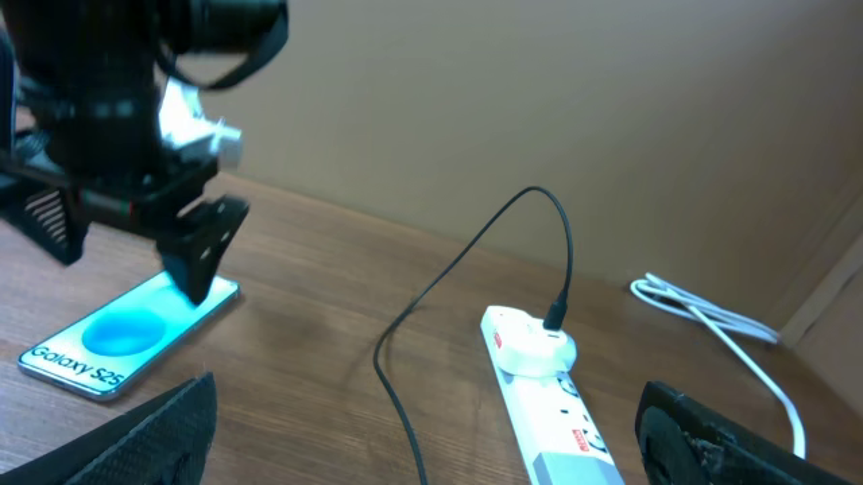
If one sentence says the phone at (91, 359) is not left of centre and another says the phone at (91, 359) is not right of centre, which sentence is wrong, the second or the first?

The first.

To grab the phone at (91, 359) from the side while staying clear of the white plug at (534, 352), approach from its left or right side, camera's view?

Left.

